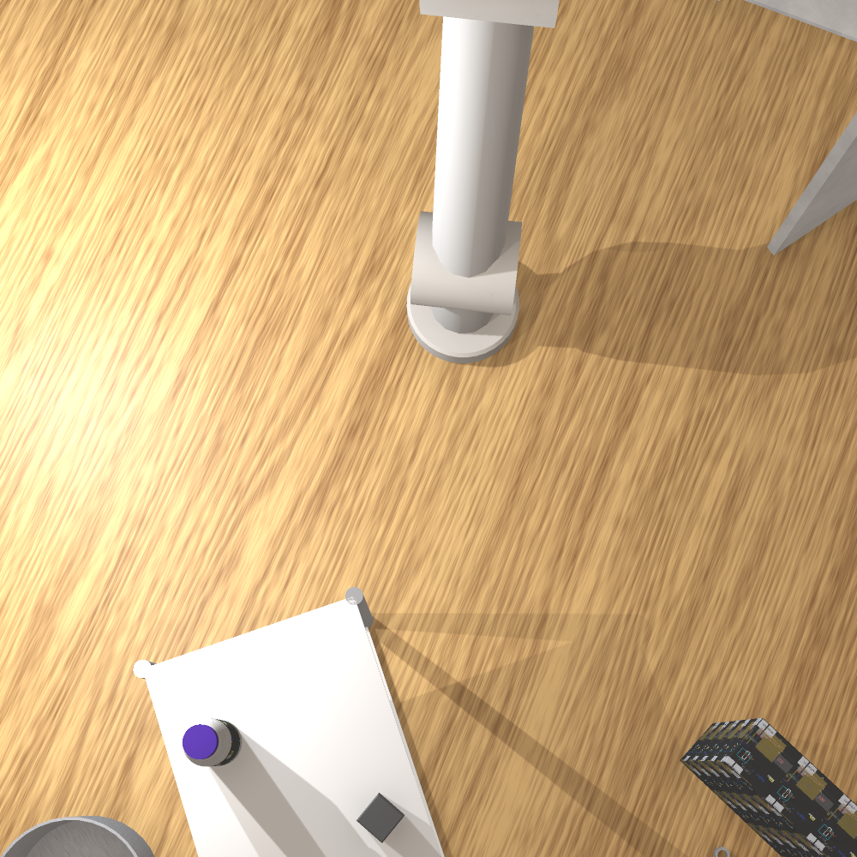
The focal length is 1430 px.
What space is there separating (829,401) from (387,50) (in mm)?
704

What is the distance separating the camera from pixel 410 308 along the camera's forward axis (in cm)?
170.4

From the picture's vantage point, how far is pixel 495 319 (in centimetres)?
170.0

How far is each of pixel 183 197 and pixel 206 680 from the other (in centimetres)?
66.5

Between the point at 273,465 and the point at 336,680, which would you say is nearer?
the point at 336,680

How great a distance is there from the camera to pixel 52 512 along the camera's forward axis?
168.4 cm

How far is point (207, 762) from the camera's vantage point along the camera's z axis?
1270 millimetres

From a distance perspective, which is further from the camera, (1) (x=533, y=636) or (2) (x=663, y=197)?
(2) (x=663, y=197)

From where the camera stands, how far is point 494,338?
1.70m

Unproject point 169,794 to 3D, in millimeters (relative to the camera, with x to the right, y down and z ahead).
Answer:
(-293, 414, 1612)

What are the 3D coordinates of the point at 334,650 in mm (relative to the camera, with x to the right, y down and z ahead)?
(-91, 216, 1386)

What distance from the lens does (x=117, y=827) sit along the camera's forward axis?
1549 mm

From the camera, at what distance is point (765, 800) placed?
1.37m

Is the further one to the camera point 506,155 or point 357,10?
point 357,10

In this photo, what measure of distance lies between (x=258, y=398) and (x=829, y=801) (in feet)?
2.59

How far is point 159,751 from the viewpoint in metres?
1.62

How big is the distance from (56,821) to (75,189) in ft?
2.49

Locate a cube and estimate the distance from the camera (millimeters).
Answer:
(380, 818), 1321 millimeters
